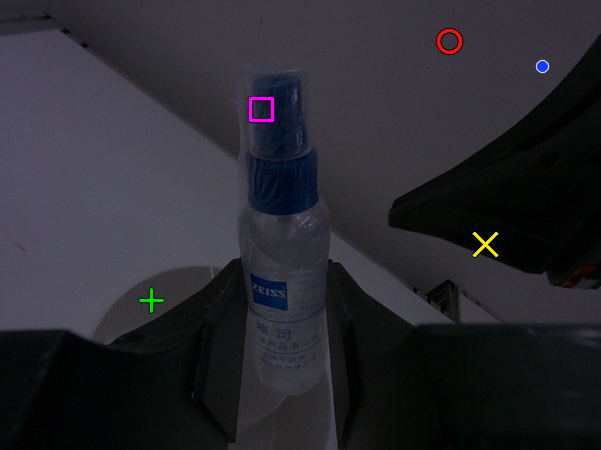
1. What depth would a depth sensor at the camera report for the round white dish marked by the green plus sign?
23.1 cm.
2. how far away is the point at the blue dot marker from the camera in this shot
41.7 cm.
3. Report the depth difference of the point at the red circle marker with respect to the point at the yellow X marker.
24.1 cm.
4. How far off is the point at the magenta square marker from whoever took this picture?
10.6 cm.
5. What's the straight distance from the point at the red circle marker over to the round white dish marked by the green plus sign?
42.6 cm.
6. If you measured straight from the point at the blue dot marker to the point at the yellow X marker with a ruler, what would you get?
34.8 cm.
